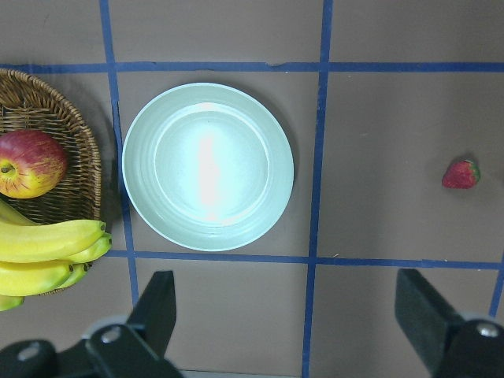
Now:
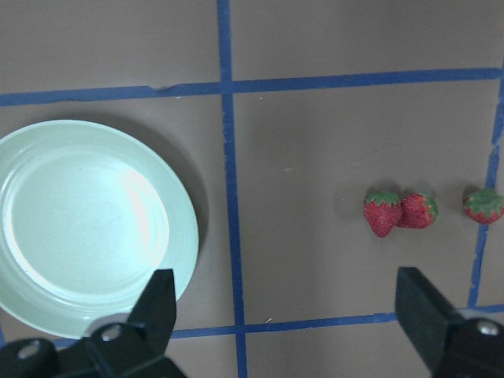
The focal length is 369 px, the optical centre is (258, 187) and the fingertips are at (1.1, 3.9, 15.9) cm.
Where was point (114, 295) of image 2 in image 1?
[228, 220]
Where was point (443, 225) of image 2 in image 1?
[484, 189]
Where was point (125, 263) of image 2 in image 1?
[236, 195]
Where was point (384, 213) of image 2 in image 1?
[437, 174]
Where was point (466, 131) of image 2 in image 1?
out of view
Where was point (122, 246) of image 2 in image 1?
[235, 182]
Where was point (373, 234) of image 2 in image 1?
[427, 190]
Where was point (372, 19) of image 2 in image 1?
[445, 20]
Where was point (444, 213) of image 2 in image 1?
[486, 177]
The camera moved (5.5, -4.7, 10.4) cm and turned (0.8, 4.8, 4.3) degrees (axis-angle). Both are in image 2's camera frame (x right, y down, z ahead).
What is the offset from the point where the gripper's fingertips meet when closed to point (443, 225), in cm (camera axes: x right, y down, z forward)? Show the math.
Match in image 1: (484, 189)
Lens distortion: small
Without the rotation = (484, 189) rotated by (-0.8, -4.8, -4.3) degrees = (443, 179)
Shift in y = 179 - 225 = -46 px
Pixels from centre = 179 - 187 = -8 px
Depth = (focal length * move down - pixels from centre * move ahead) / shift = (369 * (-4.7) - (-8) * 10.4) / (-46) = (-1734.3 - (-83.2)) / (-46) = -1651.1 / (-46) = 35.9 cm
Right of the camera = (x - centre x) * depth / focal length = (443 - 258) * 35.9 / 369 = 18.0 cm
Down from the camera = (y - centre y) * depth / focal length = (225 - 187) * 35.9 / 369 = 3.7 cm
Offset = (right, down, depth) - fingertips = (18.0, 3.7, 35.9) - (1.1, 3.9, 15.9) = (16.9, -0.2, 20.0) cm
Between the fingers? no
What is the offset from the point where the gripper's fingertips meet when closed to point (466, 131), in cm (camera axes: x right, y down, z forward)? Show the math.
Match in image 1: out of view, so can't triangulate
Depth: about 32.6 cm
Right of the camera = (x - centre x) * depth / focal length = (466 - 258) * 32.6 / 369 = 18.4 cm
Down from the camera = (y - centre y) * depth / focal length = (131 - 187) * 32.6 / 369 = -4.9 cm
Offset = (right, down, depth) - fingertips = (18.4, -4.9, 32.6) - (1.1, 3.9, 15.9) = (17.3, -8.8, 16.7) cm
Between the fingers? no
